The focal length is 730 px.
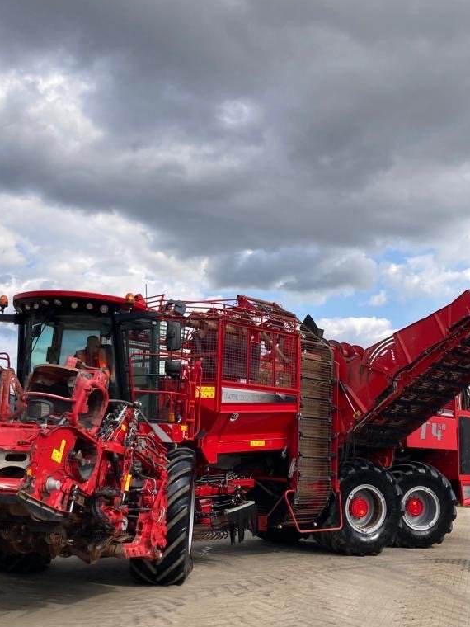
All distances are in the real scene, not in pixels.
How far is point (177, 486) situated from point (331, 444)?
12.1 ft

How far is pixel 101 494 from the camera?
19.8ft

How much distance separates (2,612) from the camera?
6358mm

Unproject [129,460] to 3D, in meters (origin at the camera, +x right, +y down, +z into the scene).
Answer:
(-0.96, 1.34, 6.58)

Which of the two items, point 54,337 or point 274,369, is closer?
point 54,337

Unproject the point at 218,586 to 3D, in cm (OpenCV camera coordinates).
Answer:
(-17, 295, 778)

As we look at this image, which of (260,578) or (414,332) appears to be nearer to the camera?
(260,578)

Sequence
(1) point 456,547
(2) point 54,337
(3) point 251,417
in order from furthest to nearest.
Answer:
1. (1) point 456,547
2. (3) point 251,417
3. (2) point 54,337

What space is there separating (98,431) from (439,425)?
788 centimetres

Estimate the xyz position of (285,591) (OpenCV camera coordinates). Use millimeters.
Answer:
(541, 2962, 7672)

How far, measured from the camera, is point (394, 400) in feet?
34.9

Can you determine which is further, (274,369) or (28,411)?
(274,369)

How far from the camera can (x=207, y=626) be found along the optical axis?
6.05 meters

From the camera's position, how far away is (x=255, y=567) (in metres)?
9.27

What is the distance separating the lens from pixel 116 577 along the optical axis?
811 centimetres

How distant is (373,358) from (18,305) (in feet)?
17.7

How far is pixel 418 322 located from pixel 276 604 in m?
5.00

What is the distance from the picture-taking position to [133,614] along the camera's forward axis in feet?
20.9

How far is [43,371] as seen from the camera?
6.81 meters

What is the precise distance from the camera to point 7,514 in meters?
5.62

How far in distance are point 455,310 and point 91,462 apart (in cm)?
619

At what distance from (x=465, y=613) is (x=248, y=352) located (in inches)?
159

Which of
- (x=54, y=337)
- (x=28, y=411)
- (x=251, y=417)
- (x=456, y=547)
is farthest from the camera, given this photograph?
(x=456, y=547)
